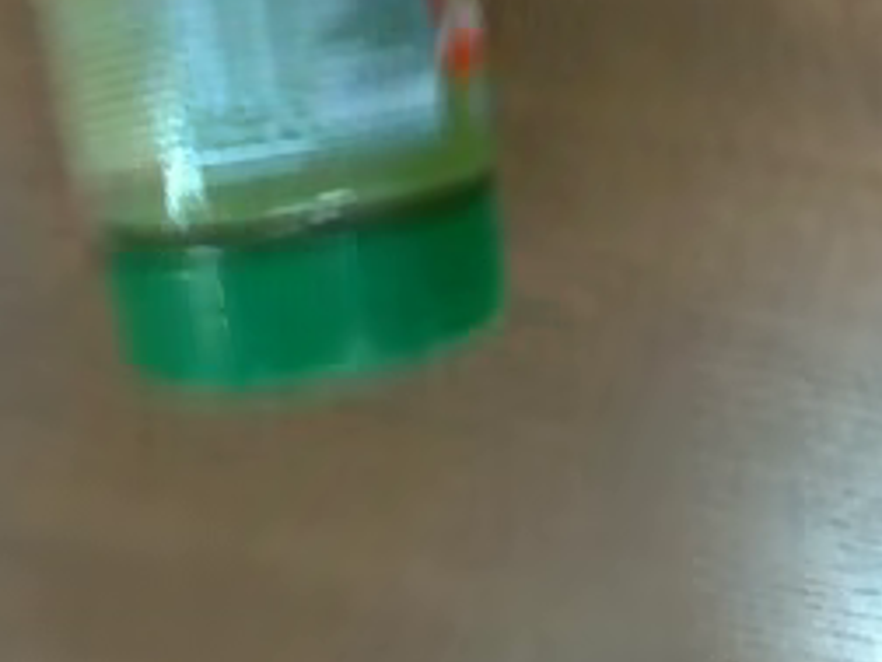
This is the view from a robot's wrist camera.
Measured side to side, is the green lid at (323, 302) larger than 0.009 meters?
yes
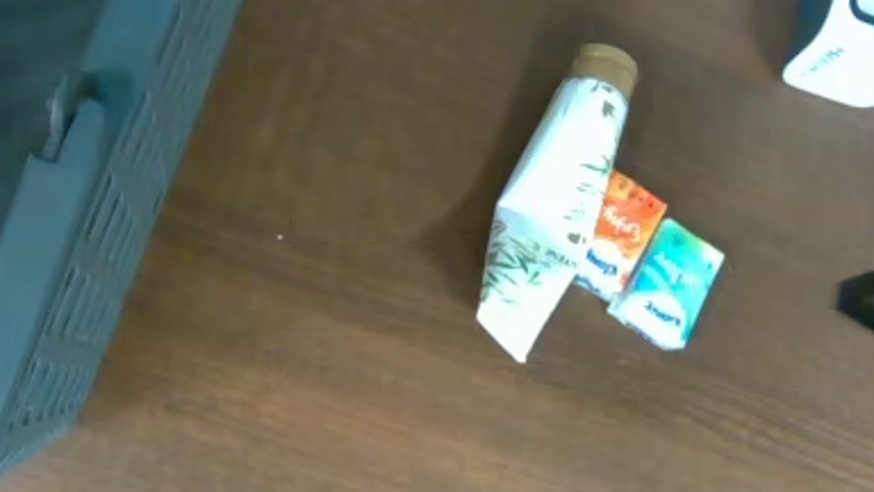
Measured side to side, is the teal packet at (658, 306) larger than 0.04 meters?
yes
